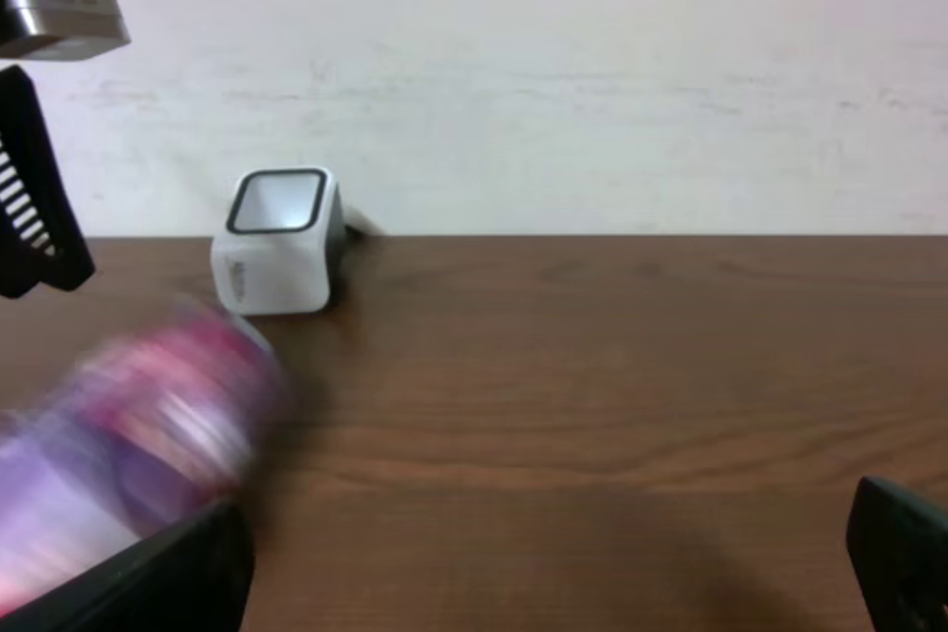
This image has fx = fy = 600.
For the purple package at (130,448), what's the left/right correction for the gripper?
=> 18.0 cm to the left.
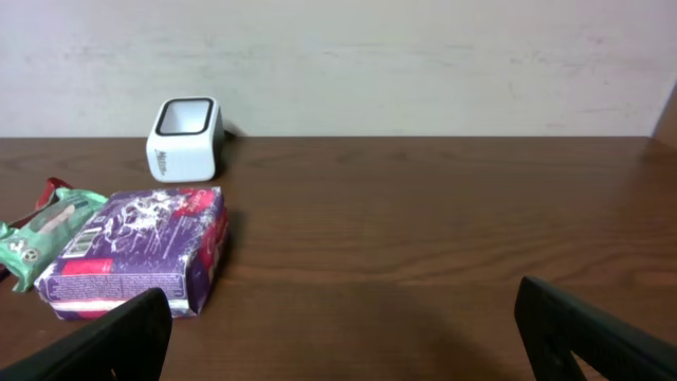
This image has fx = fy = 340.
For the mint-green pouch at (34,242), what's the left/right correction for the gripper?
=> 28.3 cm to the left.
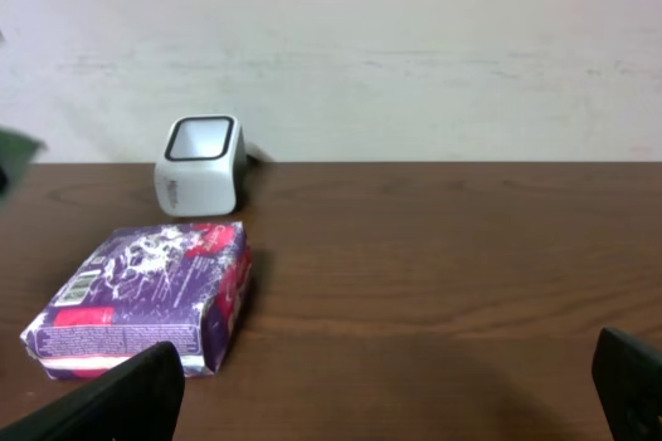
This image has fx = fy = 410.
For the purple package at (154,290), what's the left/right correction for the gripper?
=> 15.6 cm to the left.
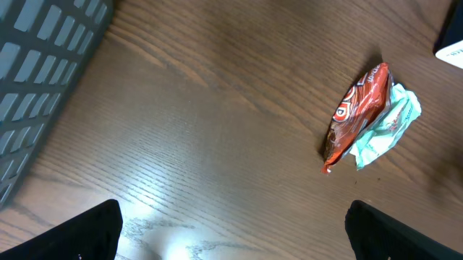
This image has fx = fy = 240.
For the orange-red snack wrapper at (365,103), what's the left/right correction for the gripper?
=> 17.6 cm to the right.
